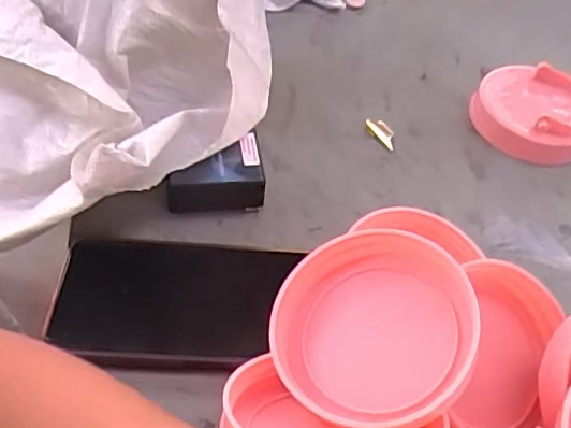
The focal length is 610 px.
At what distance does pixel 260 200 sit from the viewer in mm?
406

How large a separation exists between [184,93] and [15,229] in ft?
0.563

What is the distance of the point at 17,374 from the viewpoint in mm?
244

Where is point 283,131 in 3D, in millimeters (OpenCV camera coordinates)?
(-1, -62, 463)

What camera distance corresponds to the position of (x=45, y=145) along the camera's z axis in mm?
405

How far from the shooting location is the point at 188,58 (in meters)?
0.482

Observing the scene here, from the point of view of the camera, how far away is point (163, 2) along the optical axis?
468mm

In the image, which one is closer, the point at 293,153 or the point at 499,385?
the point at 499,385

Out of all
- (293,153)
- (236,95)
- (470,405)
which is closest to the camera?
(470,405)

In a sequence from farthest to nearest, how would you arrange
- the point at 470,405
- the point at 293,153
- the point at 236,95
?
1. the point at 293,153
2. the point at 236,95
3. the point at 470,405

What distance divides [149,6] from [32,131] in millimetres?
126

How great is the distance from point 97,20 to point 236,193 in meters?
0.172

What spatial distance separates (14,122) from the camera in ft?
1.362

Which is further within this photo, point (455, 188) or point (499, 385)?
point (455, 188)

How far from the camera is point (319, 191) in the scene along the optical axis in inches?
16.94

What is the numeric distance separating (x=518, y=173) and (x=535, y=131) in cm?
3.3

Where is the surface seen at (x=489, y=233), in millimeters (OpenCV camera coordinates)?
(138, 13, 409)

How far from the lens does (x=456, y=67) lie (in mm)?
519

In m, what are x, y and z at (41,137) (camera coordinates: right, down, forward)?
(-0.162, -0.051, 0.409)

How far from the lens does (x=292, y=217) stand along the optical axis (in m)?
0.414

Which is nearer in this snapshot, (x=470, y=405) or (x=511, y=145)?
(x=470, y=405)

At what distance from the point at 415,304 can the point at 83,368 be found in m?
0.159

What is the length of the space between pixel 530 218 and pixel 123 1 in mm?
325
